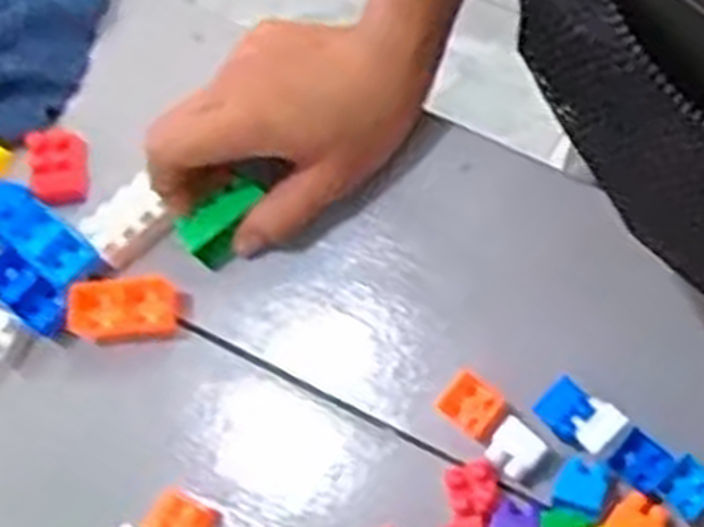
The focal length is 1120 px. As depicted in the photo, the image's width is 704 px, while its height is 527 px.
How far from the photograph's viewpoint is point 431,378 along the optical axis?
49.0cm

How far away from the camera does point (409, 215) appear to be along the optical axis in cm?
49.9

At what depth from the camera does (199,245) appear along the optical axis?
501mm

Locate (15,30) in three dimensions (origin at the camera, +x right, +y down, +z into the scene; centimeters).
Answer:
(-15.1, -10.7, 55.9)

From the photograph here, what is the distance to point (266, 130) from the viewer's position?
476mm

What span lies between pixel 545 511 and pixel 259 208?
175 mm

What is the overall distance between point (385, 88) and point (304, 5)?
108.9 centimetres

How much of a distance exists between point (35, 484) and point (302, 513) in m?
0.112

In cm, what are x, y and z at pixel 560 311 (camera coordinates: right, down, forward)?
(9.1, 2.1, 48.2)

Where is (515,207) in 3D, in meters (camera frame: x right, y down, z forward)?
(0.073, -0.025, 0.493)

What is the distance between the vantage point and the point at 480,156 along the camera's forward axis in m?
0.497

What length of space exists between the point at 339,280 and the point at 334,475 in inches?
3.34

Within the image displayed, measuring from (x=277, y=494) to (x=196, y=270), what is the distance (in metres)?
0.105

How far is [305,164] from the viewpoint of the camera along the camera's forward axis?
483 mm

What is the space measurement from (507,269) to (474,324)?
0.029 meters

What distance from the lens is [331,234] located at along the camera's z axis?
1.649 feet

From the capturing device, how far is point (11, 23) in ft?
1.837

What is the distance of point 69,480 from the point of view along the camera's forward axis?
1.632 ft
